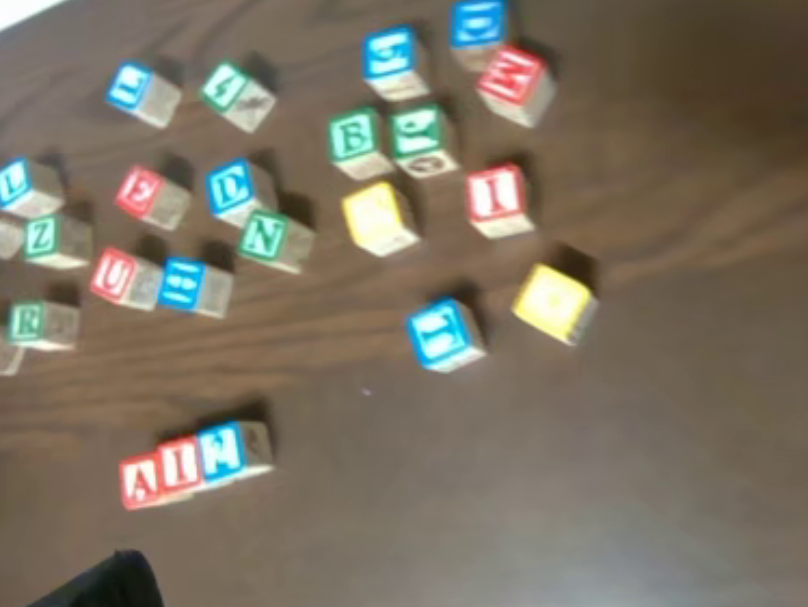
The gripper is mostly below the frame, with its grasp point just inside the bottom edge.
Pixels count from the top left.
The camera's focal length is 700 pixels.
Right now, the blue block at <482, 11> is 38.7 cm from the gripper tips.
Right now, the cube at <515, 85> is 35.1 cm from the gripper tips.
Right now, the yellow block at <554, 301> is 28.5 cm from the gripper tips.
